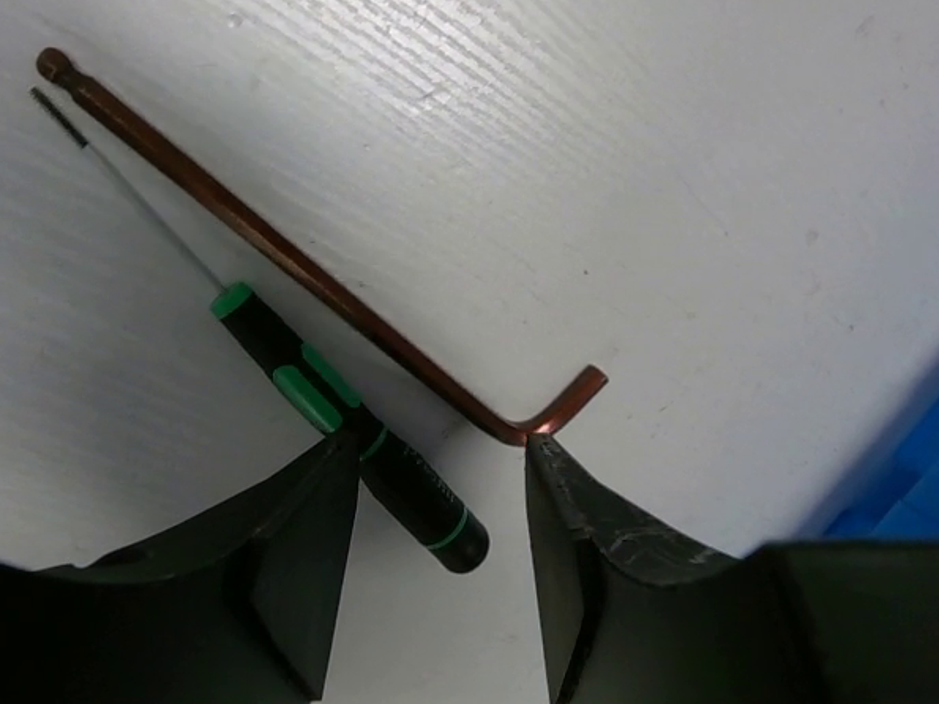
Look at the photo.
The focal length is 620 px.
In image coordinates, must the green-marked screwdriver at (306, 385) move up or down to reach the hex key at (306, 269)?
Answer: up
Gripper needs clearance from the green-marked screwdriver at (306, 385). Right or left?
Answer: right
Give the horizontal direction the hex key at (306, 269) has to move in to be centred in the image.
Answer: right
